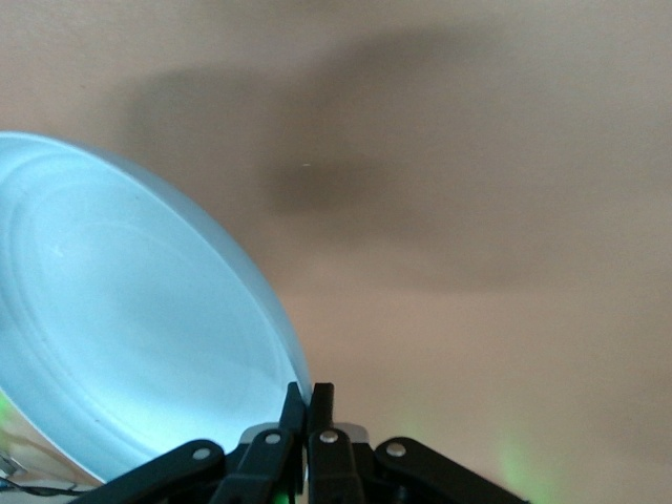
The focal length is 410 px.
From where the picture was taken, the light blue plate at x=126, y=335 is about 0.19 m away.
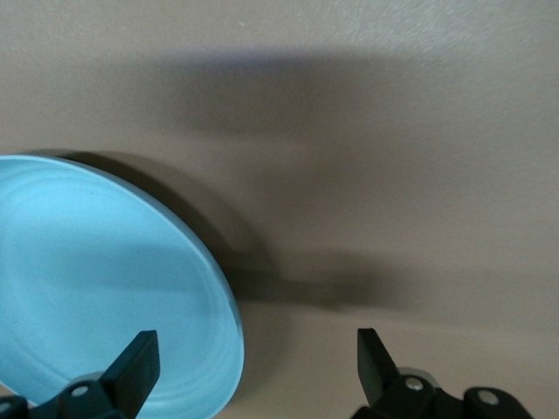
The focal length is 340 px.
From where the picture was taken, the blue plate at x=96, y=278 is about 0.20 m away.
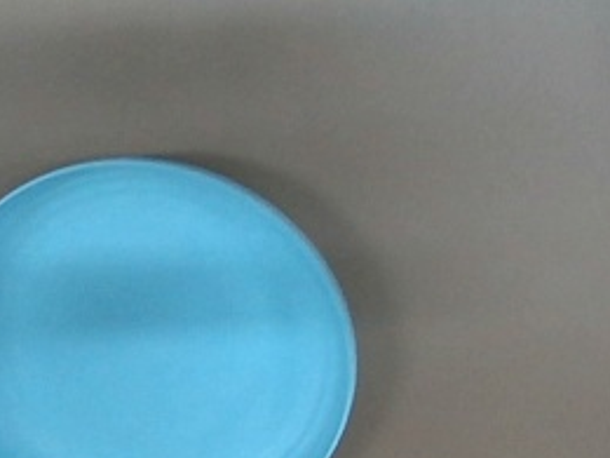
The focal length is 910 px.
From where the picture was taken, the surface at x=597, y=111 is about 0.40 m away.
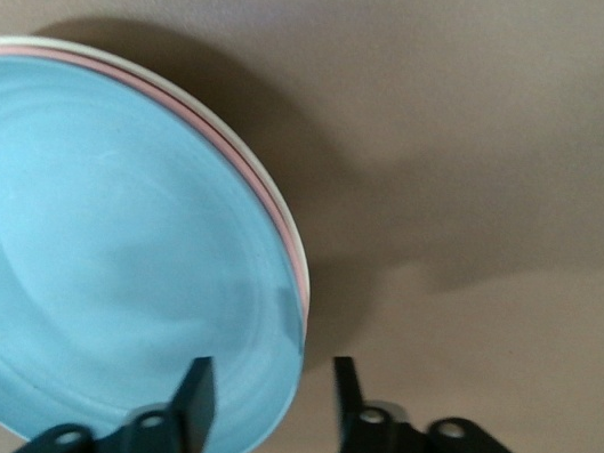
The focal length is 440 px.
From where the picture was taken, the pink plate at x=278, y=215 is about 0.15 m away.
